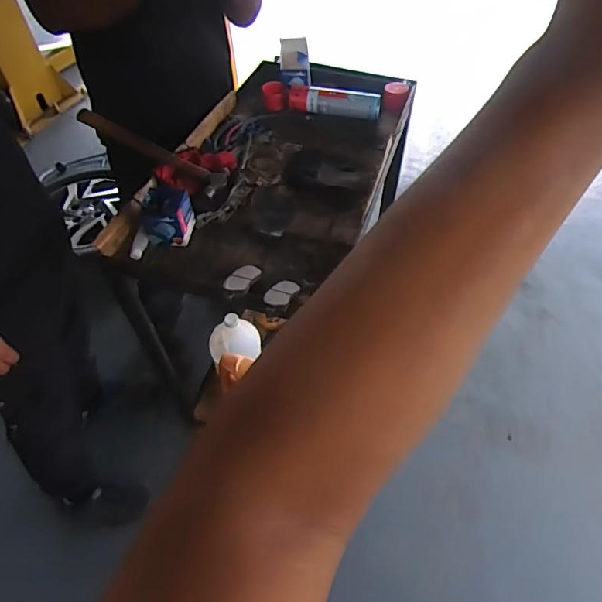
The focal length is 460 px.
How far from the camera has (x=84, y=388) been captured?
3.889 feet

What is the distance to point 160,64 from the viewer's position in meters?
1.01

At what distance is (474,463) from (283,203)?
97.8 cm

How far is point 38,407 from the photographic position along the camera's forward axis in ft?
3.47

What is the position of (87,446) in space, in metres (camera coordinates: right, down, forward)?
(-0.549, 0.373, 1.287)

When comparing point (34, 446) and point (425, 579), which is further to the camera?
point (425, 579)

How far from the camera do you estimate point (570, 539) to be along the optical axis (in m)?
1.27

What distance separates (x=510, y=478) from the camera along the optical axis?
135.9 centimetres

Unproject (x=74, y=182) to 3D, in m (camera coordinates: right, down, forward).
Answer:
(-0.857, -0.462, 1.809)

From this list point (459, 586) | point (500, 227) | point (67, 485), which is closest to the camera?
point (500, 227)

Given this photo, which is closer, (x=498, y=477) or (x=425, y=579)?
(x=425, y=579)

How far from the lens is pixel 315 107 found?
1.12 meters

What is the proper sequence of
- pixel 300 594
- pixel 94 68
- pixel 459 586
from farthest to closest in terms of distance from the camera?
pixel 459 586, pixel 94 68, pixel 300 594

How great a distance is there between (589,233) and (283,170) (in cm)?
151.2

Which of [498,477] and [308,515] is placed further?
[498,477]

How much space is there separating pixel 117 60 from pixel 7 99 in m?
1.35

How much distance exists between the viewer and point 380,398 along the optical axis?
0.19m

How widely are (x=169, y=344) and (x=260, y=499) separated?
1479 millimetres

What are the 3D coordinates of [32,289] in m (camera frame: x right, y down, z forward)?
(-0.520, -0.029, 0.953)

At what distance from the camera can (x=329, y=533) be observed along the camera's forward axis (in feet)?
0.68

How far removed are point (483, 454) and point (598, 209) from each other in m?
1.29

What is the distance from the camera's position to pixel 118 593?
0.19 m

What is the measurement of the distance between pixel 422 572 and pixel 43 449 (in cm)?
98.6
